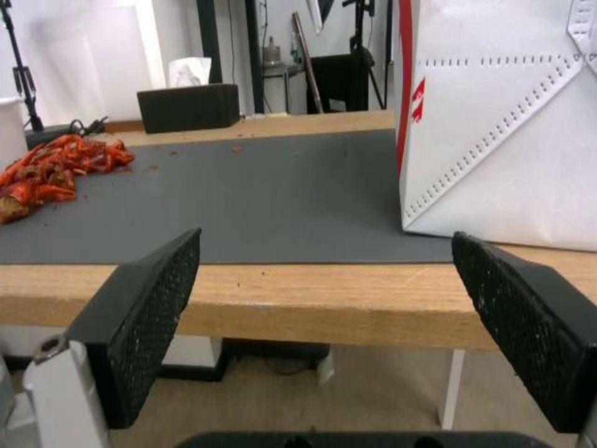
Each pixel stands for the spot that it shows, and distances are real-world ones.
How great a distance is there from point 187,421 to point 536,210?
115.2 cm

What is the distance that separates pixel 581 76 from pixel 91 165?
0.59 meters

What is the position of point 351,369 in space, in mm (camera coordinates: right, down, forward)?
(200, 426, 1192)

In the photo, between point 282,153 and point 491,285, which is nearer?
point 491,285

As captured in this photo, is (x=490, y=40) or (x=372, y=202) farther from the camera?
(x=372, y=202)

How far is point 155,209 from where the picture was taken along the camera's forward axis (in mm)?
339

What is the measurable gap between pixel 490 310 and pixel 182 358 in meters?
1.28

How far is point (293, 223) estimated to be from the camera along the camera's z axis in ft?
0.93

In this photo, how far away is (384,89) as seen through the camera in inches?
99.28

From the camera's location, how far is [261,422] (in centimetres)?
104.7

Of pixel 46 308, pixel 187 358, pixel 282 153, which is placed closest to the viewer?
pixel 46 308

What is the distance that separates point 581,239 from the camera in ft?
0.68

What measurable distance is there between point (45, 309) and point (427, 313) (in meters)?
0.27

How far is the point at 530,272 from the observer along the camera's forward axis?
8.7cm

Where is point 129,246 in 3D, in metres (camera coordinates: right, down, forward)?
(-0.155, 0.014, 0.272)

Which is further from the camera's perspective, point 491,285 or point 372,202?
point 372,202

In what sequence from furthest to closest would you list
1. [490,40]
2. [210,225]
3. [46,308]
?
1. [210,225]
2. [46,308]
3. [490,40]

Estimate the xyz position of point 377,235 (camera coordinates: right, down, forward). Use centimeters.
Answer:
(6.4, 0.6, 25.3)

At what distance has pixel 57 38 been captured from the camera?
2.708 feet

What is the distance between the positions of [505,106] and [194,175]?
0.37 metres

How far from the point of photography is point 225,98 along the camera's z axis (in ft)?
2.39

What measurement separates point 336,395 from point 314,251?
987 millimetres

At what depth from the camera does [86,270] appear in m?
0.24
